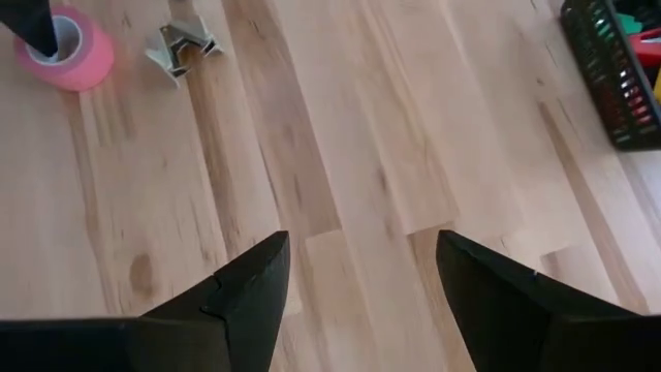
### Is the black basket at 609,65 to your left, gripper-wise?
No

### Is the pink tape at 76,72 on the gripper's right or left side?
left

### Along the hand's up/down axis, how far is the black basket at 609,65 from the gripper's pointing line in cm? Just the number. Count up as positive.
5.4

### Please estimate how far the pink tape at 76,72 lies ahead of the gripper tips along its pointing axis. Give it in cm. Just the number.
17.4

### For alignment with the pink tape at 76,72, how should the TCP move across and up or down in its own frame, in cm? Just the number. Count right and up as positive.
(-21.0, 4.9)

